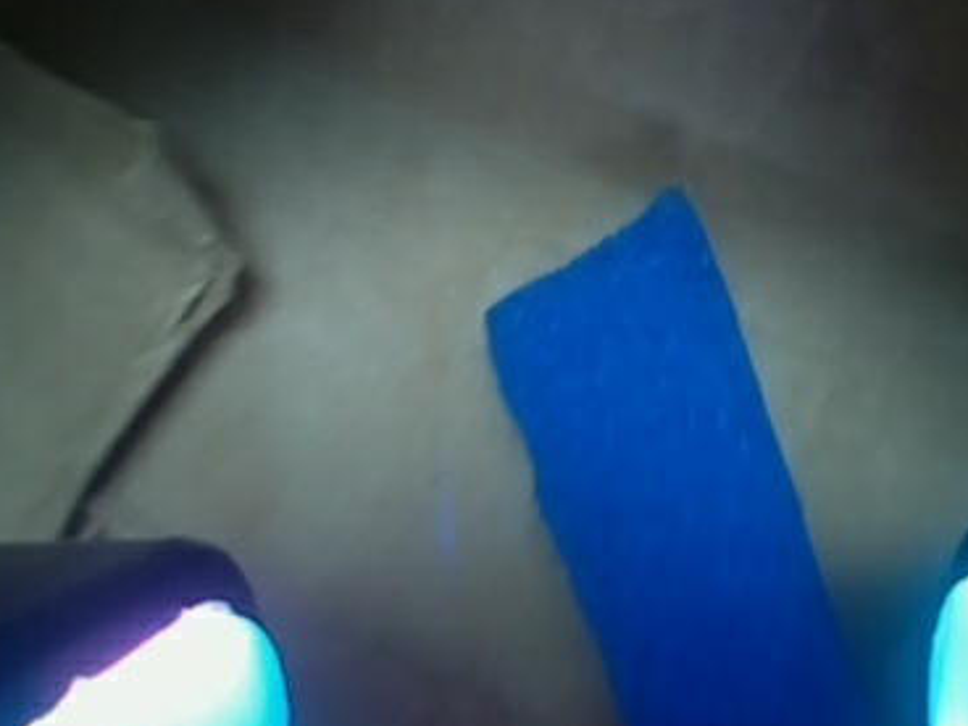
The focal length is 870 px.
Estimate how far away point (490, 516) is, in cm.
11.6
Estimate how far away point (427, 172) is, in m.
0.121
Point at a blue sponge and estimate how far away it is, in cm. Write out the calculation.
Pixel: (669, 503)
Edges: (571, 582), (798, 507)
Size in pixels = √((798 - 571)² + (582 - 507)²) = 239 px
Physical size ≈ 2.6 cm
Distance = focal length · physical size / size in pixels = 870 · 2.6 / 239 = 9.5 cm
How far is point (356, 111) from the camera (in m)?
0.121
